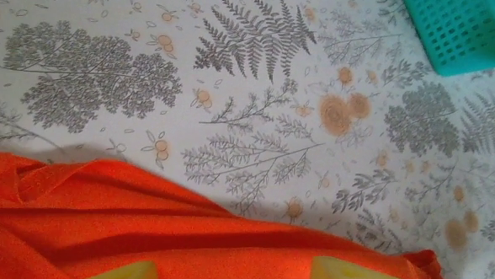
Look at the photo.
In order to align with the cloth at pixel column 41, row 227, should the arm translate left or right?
left
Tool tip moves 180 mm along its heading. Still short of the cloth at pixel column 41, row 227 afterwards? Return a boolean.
false
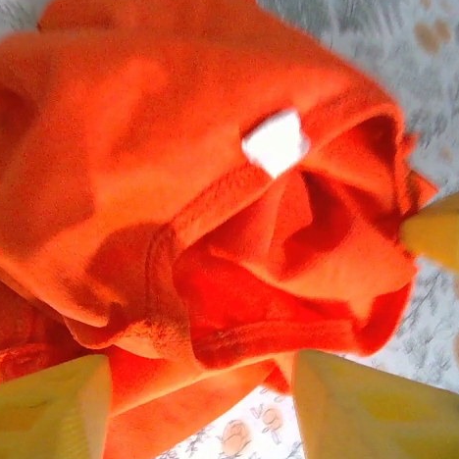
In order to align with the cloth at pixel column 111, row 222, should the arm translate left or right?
left
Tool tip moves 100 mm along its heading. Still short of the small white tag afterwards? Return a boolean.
false
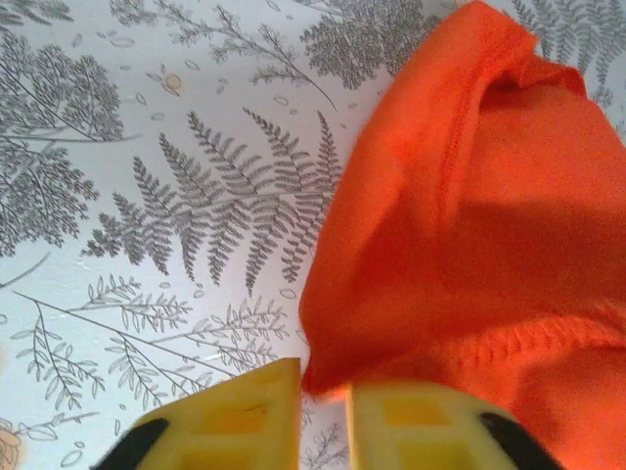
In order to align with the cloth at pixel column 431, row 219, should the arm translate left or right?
right
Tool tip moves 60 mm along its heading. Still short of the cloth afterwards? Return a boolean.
true
